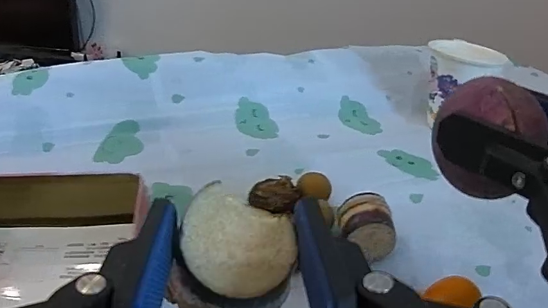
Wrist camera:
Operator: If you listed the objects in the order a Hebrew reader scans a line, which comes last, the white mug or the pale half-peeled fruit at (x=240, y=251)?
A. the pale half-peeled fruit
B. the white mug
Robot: A
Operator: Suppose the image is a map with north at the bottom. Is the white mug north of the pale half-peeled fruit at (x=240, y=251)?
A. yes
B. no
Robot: B
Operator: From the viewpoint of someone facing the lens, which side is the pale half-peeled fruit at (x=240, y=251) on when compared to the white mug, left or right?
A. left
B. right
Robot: B
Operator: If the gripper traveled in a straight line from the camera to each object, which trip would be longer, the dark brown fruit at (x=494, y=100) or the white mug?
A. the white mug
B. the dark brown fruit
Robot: A
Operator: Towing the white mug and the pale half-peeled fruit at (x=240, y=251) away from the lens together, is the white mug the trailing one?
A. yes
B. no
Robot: B
